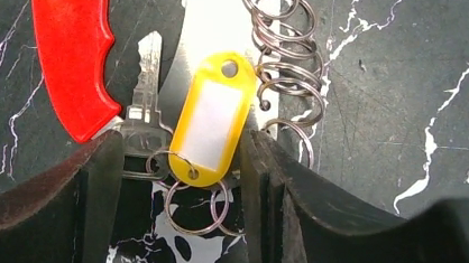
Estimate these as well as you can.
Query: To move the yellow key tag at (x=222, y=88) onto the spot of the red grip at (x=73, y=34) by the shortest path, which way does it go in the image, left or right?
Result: left
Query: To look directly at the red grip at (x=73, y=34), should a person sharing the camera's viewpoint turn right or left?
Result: left
